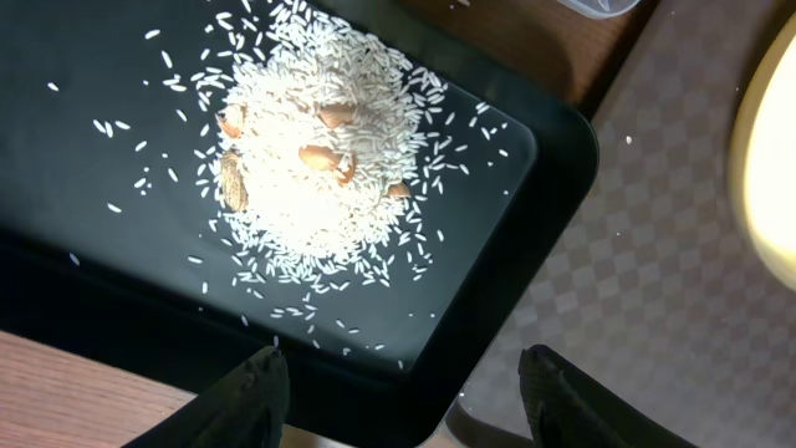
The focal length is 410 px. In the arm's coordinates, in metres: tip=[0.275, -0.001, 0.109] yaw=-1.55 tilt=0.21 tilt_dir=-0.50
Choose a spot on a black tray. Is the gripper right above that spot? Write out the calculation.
Black tray: pixel (112, 310)
Going straight down, the gripper lands at: (375, 230)
Error right in the picture ≈ -0.129 m
Error up in the picture ≈ -0.035 m
Picture right, in the arm's axes = (cos(yaw), sin(yaw)) = (cos(-1.55), sin(-1.55)) = (0.021, -1.000)
Picture up, in the arm's axes = (-sin(yaw), cos(yaw)) = (1.000, 0.021)
Move = error right × picture right + error up × picture up = -0.129 × (0.021, -1.000) + (-0.035) × (1.000, 0.021) = (-0.038, 0.128) m
Goal = tip + move = (0.275, -0.001) + (-0.038, 0.128) = (0.237, 0.127) m
Length of the move = √((-0.038)² + 0.128²) = 0.134 m
Lined up (within 0.02 m)? 0.134 ≥ 0.02, so no
